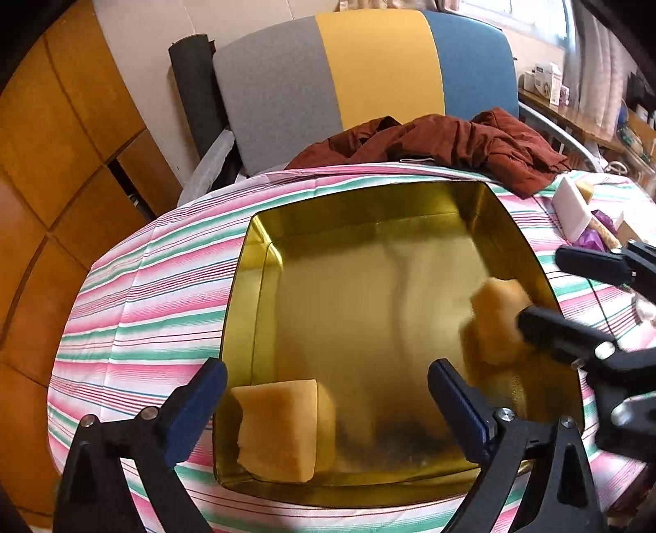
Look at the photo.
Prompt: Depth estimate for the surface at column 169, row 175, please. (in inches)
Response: 40.2

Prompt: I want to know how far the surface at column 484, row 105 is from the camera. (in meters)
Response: 0.604

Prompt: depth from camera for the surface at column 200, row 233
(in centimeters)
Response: 36.7

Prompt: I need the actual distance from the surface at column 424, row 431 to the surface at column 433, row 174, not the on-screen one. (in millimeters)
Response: 334

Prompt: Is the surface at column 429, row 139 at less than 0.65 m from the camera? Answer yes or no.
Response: Yes

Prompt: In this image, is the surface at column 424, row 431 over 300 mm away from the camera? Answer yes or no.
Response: No

